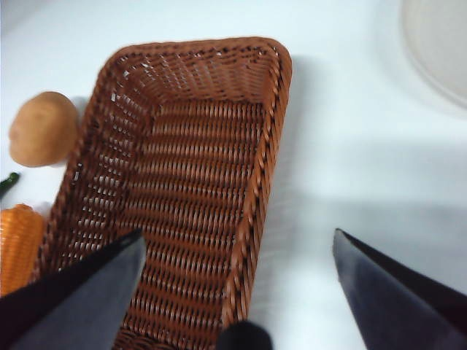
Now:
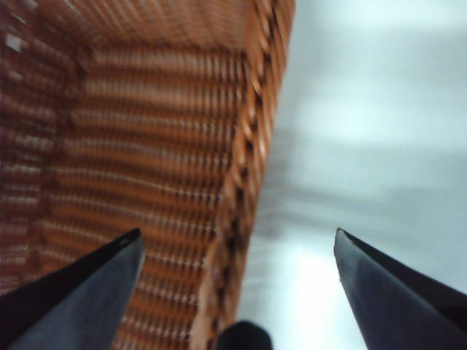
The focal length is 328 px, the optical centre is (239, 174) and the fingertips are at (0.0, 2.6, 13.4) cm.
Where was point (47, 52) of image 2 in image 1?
[130, 104]
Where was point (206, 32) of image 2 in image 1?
[238, 93]
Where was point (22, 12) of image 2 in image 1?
[120, 78]
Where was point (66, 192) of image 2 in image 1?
[133, 200]
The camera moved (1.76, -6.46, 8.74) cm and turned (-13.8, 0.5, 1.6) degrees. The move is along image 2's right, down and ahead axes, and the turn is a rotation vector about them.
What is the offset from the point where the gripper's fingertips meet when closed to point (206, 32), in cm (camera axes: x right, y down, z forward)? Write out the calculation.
Match in image 1: (238, 93)
Lens distortion: small
With the camera's turn undone = (238, 93) rotated by (13.8, -0.5, -1.6) degrees = (231, 2)
Parallax in y = 2 - 32 = -30 px
Pixels from centre = 2 - 174 = -172 px
Depth = (focal length · move down - pixels from centre · move ahead) / parallax = (328 · (-6.46) - (-172) · 8.74) / (-30) = (-2118.88 - (-1503.28)) / (-30) = -615.6 / (-30) = 20.5 cm
Right of the camera = (x - centre x) · depth / focal length = (206 - 239) · 20.5 / 328 = -2.1 cm
Down from the camera = (y - centre y) · depth / focal length = (32 - 174) · 20.5 / 328 = -8.9 cm
Offset = (right, down, depth) - fingertips = (-2.1, -8.9, 20.5) - (0.0, 2.6, 13.4) = (-2.1, -11.5, 7.1) cm
Between the fingers? no
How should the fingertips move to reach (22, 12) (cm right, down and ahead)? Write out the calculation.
Match in image 1: (120, 78)
Lens distortion: small
With the camera's turn undone = (120, 78) rotated by (13.8, -0.5, -1.6) degrees = (100, -13)
Parallax in x = 100 - 22 = 78 px
Pixels from centre = 100 - 239 = -139 px
Depth = (focal length · move right - pixels from centre · move ahead) / parallax = (328 · 1.76 - (-139) · 8.74) / 78 = (577.28 - (-1214.86)) / 78 = 1792.14 / 78 = 23.0 cm
Right of the camera = (x - centre x) · depth / focal length = (22 - 239) · 23.0 / 328 = -15.2 cm
Down from the camera = (y - centre y) · depth / focal length = (12 - 174) · 23.0 / 328 = -11.4 cm
Offset = (right, down, depth) - fingertips = (-15.2, -11.4, 23.0) - (0.0, 2.6, 13.4) = (-15.2, -14.0, 9.6) cm
Between the fingers? no
